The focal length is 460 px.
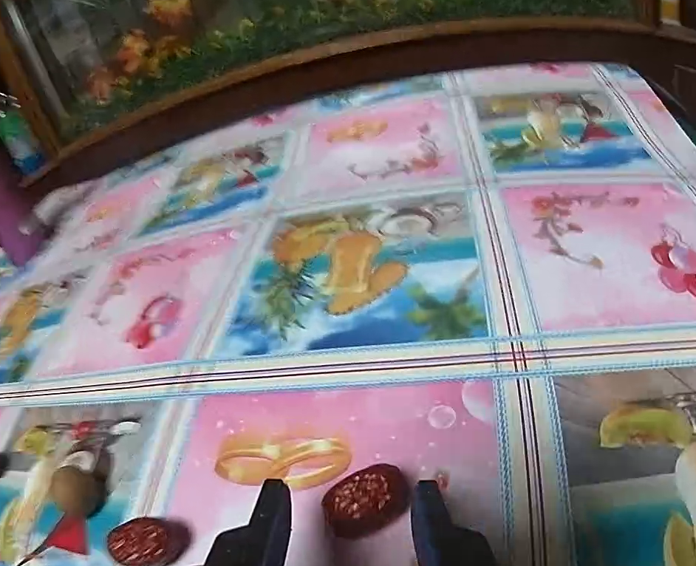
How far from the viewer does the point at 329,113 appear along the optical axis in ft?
1.377

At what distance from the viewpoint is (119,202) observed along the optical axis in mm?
451

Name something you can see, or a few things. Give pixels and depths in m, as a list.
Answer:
- red date [365, 495]: 0.129 m

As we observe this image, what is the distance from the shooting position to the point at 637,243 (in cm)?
20.2

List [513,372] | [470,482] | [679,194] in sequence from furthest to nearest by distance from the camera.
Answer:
[679,194] > [513,372] > [470,482]

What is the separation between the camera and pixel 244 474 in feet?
0.506

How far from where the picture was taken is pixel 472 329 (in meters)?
0.183

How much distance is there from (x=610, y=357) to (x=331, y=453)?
113 millimetres

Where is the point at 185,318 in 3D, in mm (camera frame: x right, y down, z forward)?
(-90, 18, 241)

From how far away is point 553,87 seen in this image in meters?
0.353

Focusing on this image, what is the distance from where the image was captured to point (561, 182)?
0.857 ft

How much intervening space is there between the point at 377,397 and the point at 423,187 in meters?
0.165

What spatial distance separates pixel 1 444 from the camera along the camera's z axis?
0.205m

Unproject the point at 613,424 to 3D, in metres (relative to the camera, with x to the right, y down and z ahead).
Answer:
(0.092, 0.045, 0.132)

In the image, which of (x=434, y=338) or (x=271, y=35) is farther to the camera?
(x=271, y=35)

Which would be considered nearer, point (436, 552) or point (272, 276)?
point (436, 552)

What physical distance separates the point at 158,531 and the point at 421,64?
1.122 metres

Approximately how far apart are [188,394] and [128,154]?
1.243 metres
